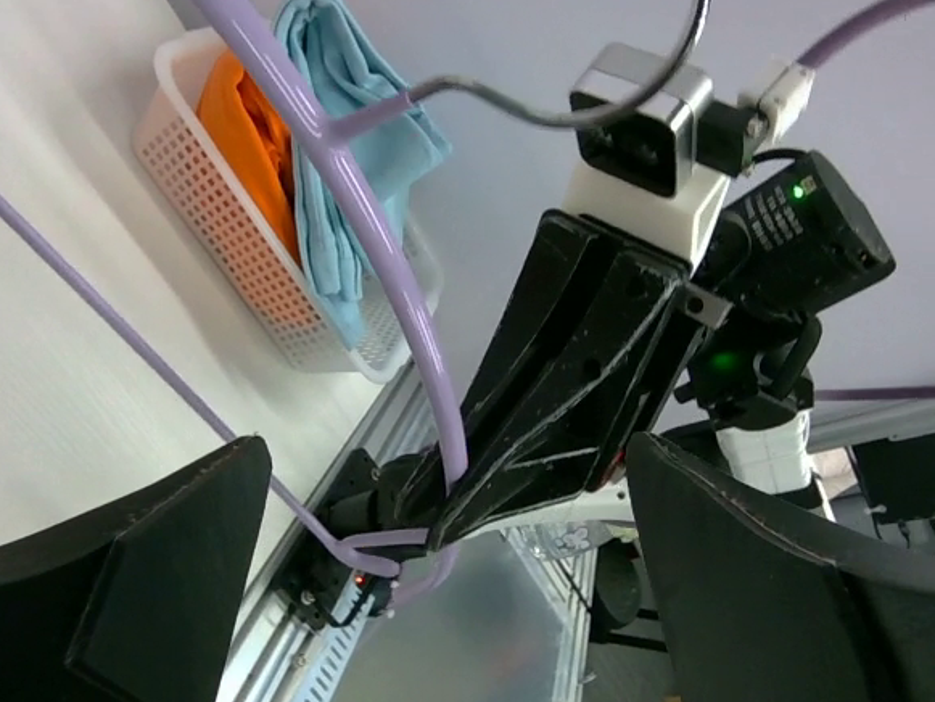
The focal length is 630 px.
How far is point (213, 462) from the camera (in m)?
0.12
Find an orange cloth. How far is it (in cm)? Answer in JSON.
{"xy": [237, 115], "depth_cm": 49.9}
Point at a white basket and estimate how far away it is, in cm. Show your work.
Position in the image: (177, 152)
Edge pixels: (154, 59), (357, 371)
Apparent size = sqrt((357 - 154)^2 + (371 - 59)^2) = 372 px
Real size ≈ 31.1 cm
Depth = focal length * real size / apparent size = 630 * 31.1 / 372 = 52.7 cm
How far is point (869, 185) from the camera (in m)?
0.62
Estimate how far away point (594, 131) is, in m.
0.22
